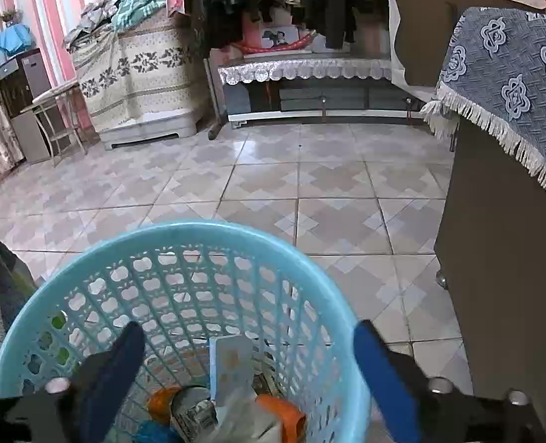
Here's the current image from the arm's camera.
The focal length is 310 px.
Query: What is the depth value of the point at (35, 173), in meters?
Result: around 1.906 m
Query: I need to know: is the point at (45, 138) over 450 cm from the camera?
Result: no
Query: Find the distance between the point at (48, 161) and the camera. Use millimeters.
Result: around 2076 mm
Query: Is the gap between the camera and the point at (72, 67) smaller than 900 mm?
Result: no
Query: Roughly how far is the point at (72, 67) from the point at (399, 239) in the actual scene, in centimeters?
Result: around 268.8 cm
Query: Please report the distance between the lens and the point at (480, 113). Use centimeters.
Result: around 41.9 cm
